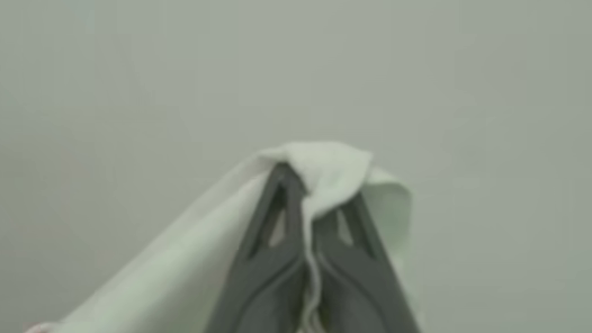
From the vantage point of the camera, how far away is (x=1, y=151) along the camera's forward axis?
45.7 cm

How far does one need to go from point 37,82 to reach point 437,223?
32.8cm

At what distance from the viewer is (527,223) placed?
1.215 ft

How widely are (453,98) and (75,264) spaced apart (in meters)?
0.327

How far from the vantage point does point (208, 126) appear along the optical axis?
411 mm

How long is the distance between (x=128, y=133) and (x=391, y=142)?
0.201m

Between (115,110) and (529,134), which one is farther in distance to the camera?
(115,110)

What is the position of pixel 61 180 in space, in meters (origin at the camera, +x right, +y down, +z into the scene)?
(-0.191, 0.011, 0.449)

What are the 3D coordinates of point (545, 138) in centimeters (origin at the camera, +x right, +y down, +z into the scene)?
(16.4, -1.8, 35.7)

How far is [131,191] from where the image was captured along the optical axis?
0.436 metres

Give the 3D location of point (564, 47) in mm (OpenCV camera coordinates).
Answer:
(172, -77, 345)

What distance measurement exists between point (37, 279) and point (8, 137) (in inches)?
4.79

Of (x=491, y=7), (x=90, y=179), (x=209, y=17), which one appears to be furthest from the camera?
(x=90, y=179)

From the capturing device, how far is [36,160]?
0.451 meters

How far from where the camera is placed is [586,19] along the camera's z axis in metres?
0.340

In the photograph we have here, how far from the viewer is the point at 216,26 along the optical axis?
0.396 meters

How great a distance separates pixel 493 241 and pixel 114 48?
0.312 m

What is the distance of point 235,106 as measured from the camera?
15.89 inches

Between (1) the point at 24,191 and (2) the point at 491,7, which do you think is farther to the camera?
(1) the point at 24,191

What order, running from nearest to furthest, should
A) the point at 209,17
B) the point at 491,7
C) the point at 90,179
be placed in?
the point at 491,7
the point at 209,17
the point at 90,179

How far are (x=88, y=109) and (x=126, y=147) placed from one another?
43mm

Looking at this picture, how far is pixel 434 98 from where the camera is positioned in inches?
14.53
